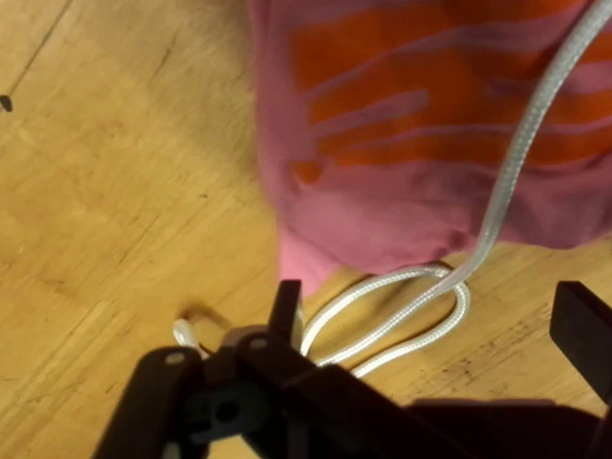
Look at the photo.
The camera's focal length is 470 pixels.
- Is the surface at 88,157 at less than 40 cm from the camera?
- yep
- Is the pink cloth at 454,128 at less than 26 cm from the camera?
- yep
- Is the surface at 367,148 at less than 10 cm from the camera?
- nope
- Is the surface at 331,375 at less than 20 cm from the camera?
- yep
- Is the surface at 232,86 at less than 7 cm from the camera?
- nope
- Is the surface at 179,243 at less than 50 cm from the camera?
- yep
